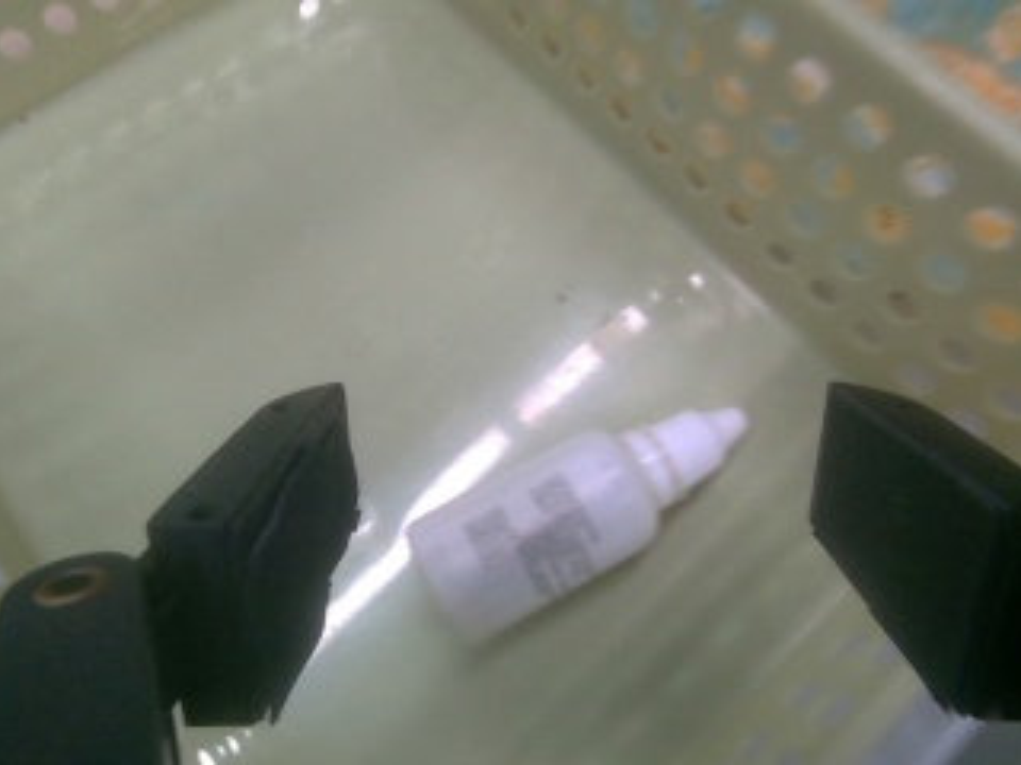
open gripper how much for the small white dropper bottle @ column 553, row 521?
0.028 m.
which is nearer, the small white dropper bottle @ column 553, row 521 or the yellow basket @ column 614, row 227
The small white dropper bottle.
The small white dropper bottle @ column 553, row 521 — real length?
0.084 m.
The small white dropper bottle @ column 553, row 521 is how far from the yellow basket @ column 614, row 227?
0.096 m.
